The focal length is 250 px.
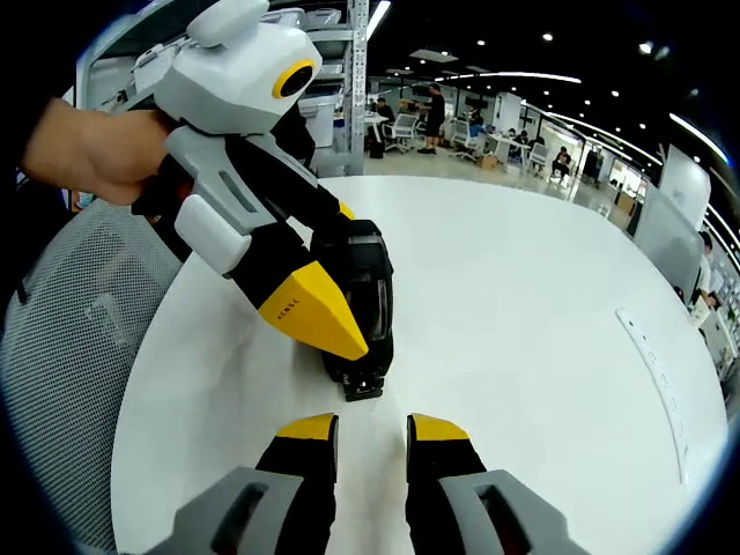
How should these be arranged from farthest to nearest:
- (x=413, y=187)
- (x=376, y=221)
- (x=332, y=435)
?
(x=413, y=187) → (x=376, y=221) → (x=332, y=435)

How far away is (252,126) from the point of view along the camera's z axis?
0.099 metres

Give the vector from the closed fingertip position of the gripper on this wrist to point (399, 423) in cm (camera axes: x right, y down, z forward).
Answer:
(1.3, 1.9, 1.4)

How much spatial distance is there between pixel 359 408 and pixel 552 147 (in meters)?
5.764

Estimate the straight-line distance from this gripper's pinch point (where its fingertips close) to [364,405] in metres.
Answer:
0.027

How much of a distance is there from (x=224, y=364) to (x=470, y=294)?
229 millimetres

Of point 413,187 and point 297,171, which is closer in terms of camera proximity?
point 297,171

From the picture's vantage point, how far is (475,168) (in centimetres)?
367.6

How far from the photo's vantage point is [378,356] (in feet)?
0.477

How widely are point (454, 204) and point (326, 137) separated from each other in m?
0.828

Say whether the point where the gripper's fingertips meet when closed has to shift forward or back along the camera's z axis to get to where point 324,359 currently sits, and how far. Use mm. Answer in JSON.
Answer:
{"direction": "forward", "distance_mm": 35}

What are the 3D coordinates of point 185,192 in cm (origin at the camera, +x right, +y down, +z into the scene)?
(-7.2, -3.9, 6.7)

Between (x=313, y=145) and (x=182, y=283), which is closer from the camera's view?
(x=182, y=283)

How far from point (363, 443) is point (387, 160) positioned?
13.739ft

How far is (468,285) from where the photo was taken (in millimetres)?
238

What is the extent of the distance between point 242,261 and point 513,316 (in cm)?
22.6

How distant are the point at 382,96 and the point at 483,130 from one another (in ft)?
7.451

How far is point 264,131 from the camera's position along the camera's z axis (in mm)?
118

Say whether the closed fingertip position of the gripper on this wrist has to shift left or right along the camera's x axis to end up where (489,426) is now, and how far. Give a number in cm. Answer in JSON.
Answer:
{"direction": "right", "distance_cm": 7.5}

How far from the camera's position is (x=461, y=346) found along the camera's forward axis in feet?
0.604

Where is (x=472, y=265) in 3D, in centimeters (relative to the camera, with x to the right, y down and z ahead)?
(11.3, -3.5, 26.2)

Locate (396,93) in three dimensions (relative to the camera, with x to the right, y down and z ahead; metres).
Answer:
(0.503, -4.438, 3.995)

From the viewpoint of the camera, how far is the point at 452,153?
4.045m

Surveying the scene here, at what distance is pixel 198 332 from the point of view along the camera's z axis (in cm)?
18.2

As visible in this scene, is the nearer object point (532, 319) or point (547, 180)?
point (532, 319)

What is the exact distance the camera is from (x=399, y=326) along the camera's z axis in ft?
0.647

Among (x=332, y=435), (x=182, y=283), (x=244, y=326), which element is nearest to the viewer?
(x=332, y=435)
